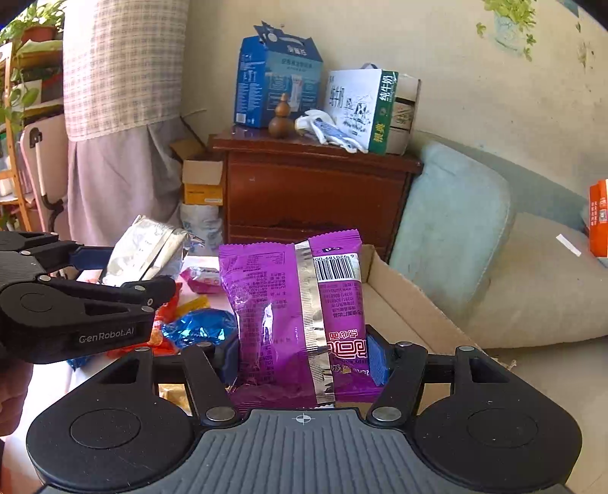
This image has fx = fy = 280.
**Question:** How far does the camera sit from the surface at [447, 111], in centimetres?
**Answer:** 86.5 centimetres, roughly.

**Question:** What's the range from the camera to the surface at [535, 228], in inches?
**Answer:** It's roughly 30.6 inches from the lens.

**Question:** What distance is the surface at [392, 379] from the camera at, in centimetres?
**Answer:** About 7.2 centimetres from the camera.

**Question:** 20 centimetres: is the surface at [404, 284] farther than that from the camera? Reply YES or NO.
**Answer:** YES

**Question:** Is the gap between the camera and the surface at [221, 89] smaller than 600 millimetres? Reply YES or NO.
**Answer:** NO

